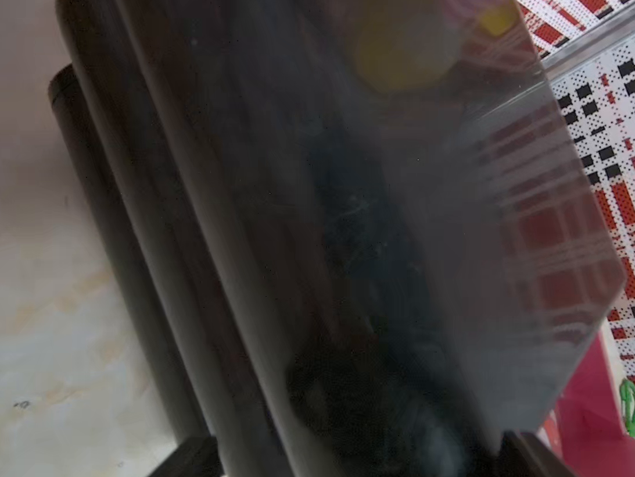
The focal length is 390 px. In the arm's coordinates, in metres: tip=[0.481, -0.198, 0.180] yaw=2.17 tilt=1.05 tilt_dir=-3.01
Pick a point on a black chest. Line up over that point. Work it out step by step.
Black chest: pixel (277, 130)
Spot straight below the gripper: (354, 454)
Offset right in the image ≈ -0.034 m
Offset up in the image ≈ 0.068 m
Image right, in the arm's axes = (cos(yaw), sin(yaw)) = (cos(2.17), sin(2.17)) = (-0.564, 0.826)
Image up, in the arm's axes = (-sin(yaw), cos(yaw)) = (-0.826, -0.564)
Move = offset right × image right + offset up × image up = -0.034 × (-0.564, 0.826) + 0.068 × (-0.826, -0.564) = (-0.037, -0.066) m
Target = tip + move = (0.481, -0.198) + (-0.037, -0.066) = (0.444, -0.264) m
Length of the move = √((-0.037)² + (-0.066)²) = 0.076 m
Already lined up (within 0.02 m)? 0.076 ≥ 0.02, so no
